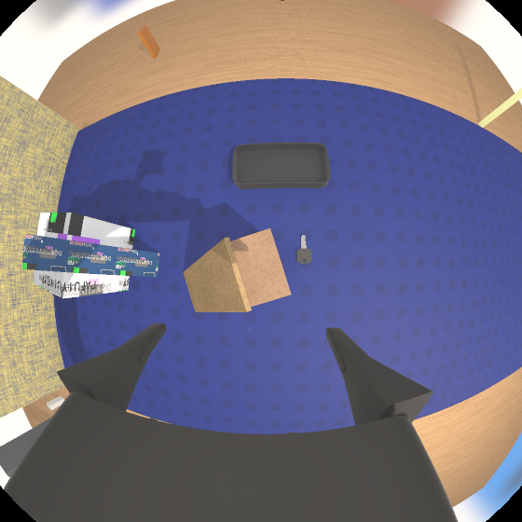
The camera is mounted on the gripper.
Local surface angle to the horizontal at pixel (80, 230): 90°
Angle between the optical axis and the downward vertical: 5°
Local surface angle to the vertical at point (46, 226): 90°
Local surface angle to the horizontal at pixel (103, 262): 68°
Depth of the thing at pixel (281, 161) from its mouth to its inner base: 0.7 inches
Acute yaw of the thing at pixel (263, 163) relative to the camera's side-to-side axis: 0°
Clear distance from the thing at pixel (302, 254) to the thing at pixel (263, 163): 3.0 inches
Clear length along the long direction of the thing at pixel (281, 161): 5.9 inches
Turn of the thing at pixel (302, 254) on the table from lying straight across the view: 89°
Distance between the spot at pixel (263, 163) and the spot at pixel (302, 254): 6.4 inches
